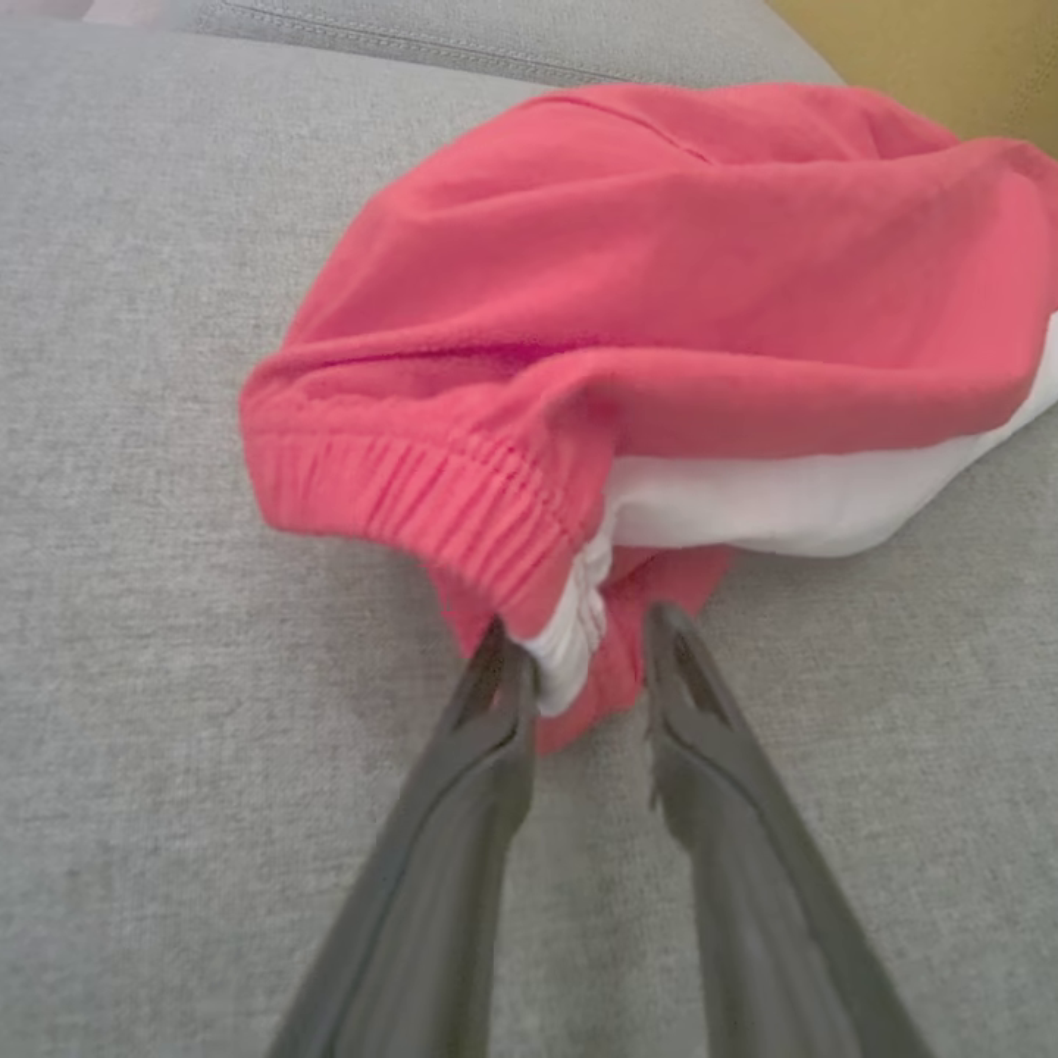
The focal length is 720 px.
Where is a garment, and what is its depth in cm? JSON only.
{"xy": [706, 296], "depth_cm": 13.0}
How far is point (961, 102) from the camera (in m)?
0.575
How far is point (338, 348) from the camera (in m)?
0.105
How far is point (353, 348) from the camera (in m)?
0.105
